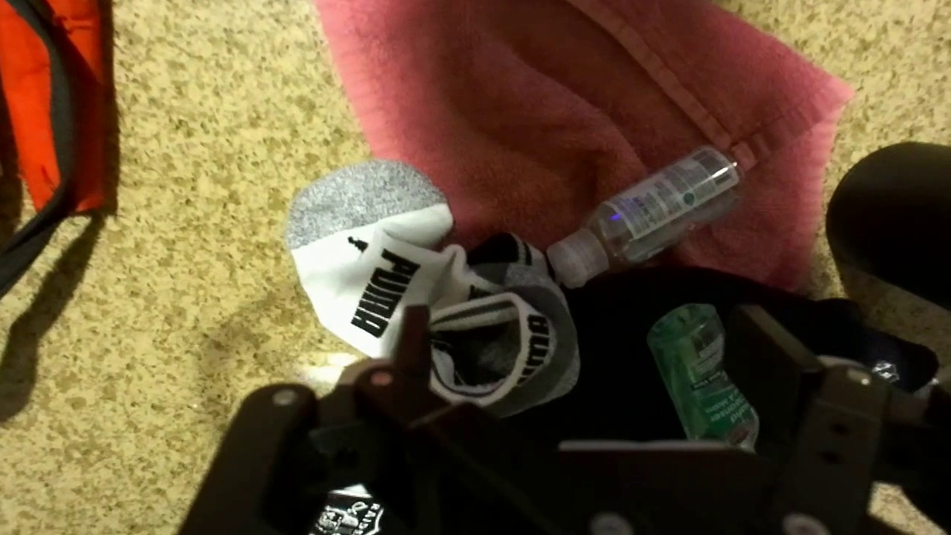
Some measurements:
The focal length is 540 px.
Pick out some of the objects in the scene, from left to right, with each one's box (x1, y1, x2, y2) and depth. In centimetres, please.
orange bag: [0, 0, 107, 296]; 22.7 cm
white gray sock: [285, 160, 452, 357]; 27.0 cm
red towel: [317, 0, 851, 288]; 26.3 cm
white gray sock: [430, 263, 580, 416]; 25.3 cm
black cloth: [469, 235, 938, 442]; 28.3 cm
clear plastic bottle: [547, 146, 741, 288]; 25.1 cm
green bottle: [647, 304, 759, 450]; 26.7 cm
black cylindrical object: [826, 143, 951, 310]; 26.5 cm

